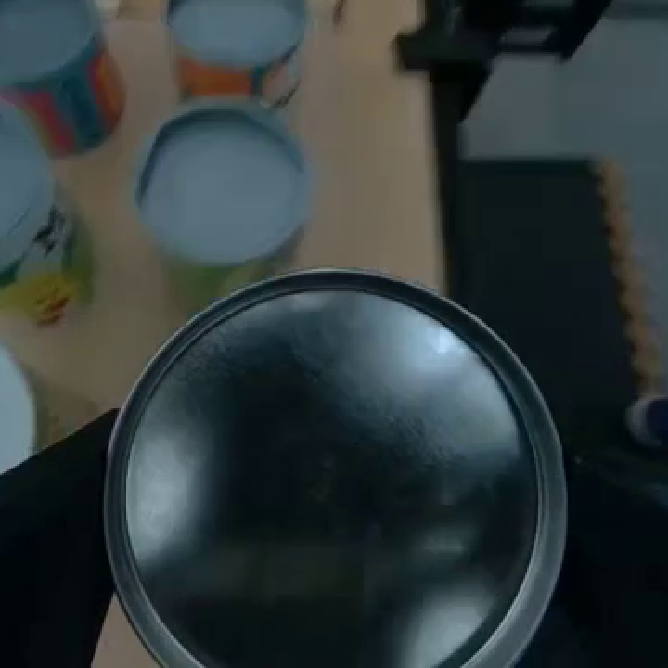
<question>How far must you still advance to be level with the grey-topped can near <223, 184> (cm)?</question>
<answer>12.5 centimeters.</answer>
<question>In image terms, is the grey-topped can near <223, 184> left of the end effector? Reply YES or NO.</question>
<answer>YES.</answer>
